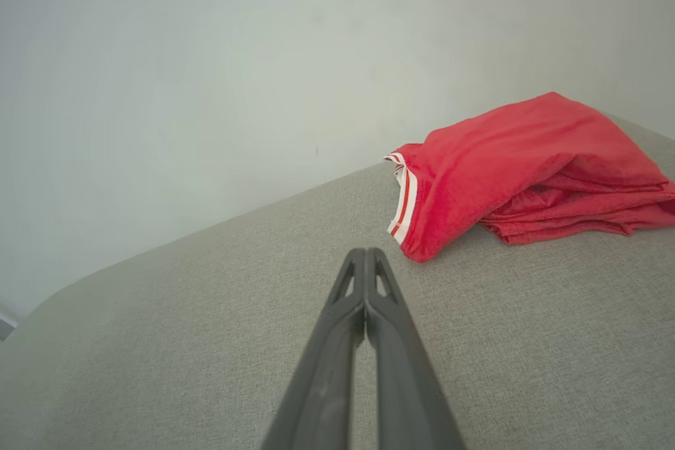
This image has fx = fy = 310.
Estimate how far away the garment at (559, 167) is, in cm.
23.9
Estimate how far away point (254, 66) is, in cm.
51.9
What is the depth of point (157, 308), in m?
0.356
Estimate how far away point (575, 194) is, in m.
0.236
